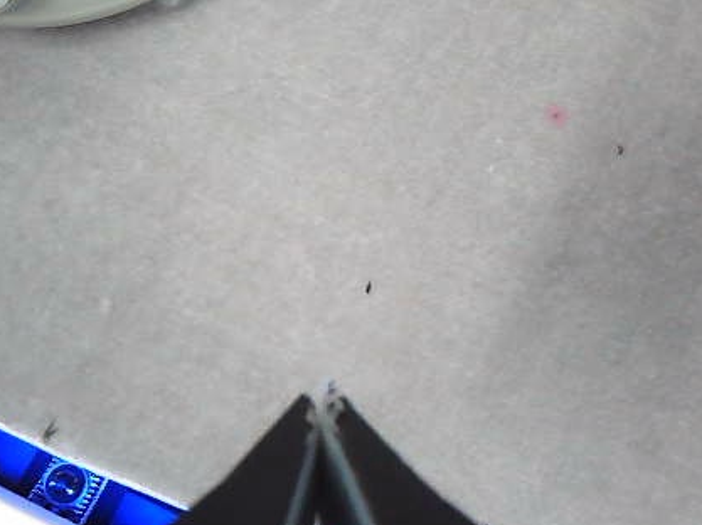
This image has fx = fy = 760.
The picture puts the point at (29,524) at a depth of 337 millimeters.
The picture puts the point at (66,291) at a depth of 360 millimeters.
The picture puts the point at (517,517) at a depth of 362 millimeters.
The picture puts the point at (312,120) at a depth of 386 millimeters.
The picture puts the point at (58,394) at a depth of 351 millimeters.
